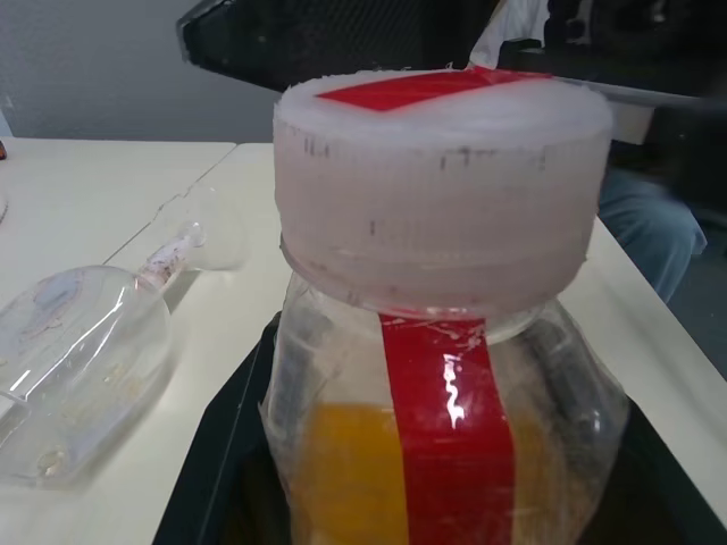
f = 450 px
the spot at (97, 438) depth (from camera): 0.201 m
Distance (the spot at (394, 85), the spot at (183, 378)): 0.210 m
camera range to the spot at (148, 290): 0.235 m
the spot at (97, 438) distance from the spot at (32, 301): 0.080 m
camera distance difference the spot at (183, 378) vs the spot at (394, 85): 0.165 m
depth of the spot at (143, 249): 0.356 m
